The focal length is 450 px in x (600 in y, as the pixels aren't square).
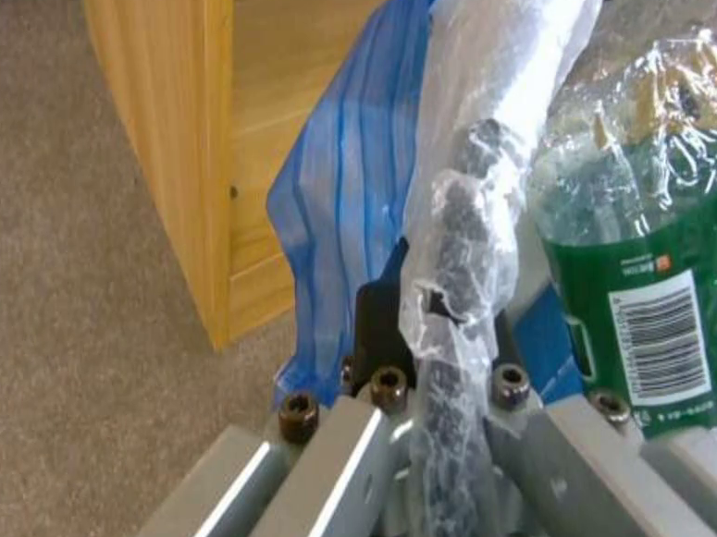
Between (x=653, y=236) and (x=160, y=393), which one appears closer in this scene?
(x=653, y=236)

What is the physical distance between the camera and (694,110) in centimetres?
12.6

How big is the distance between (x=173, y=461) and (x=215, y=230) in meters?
0.167

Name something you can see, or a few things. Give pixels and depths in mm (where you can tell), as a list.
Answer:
- blue wrapper (350, 172)
- green bottle (673, 320): 128 mm

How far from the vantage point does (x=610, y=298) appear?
0.440 feet

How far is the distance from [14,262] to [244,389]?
0.244 metres

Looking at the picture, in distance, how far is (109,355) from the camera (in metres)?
0.433

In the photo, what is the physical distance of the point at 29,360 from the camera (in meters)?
0.414

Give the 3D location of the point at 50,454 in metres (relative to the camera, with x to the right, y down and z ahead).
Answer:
(-0.257, 0.117, 0.384)

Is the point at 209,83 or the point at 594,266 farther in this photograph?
the point at 209,83

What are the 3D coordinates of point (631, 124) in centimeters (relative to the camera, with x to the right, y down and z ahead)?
(8.1, -3.2, 13.0)

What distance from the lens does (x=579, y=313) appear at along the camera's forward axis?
0.143m

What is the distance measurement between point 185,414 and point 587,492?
40.9 cm

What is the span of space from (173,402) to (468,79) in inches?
15.53

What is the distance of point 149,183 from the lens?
519 mm

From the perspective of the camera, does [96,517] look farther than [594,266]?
Yes

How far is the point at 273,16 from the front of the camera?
1.877ft

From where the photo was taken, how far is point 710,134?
0.124 m
